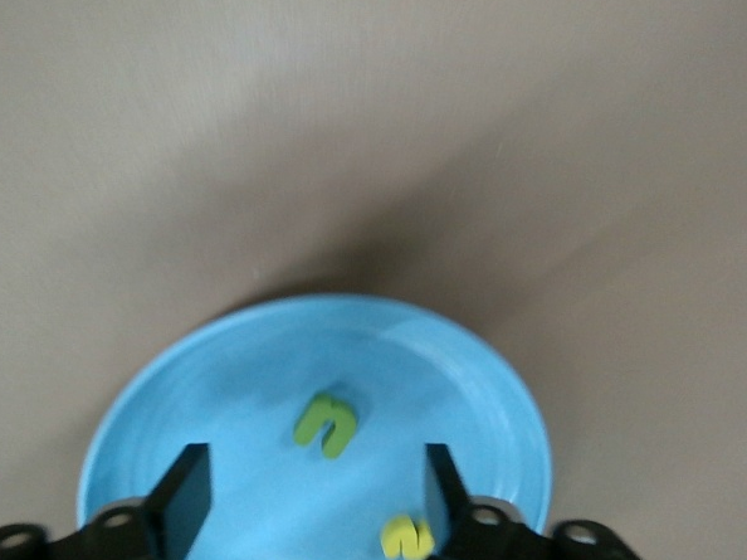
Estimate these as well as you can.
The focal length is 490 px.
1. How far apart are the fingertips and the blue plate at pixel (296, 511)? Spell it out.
Eighty millimetres
